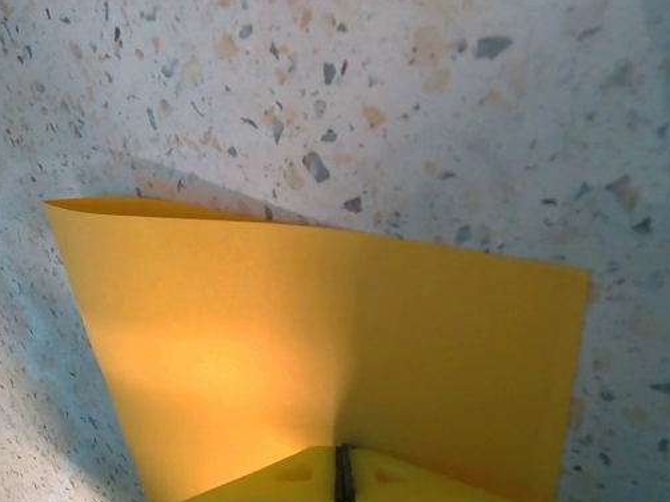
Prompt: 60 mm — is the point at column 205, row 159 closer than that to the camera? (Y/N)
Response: N

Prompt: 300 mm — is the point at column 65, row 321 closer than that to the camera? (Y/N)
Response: Y

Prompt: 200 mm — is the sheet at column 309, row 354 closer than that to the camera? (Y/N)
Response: Y

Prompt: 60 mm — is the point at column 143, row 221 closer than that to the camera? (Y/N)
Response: N

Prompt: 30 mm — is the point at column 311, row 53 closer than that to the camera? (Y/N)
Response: N

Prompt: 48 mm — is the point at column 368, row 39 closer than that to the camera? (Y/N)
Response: N

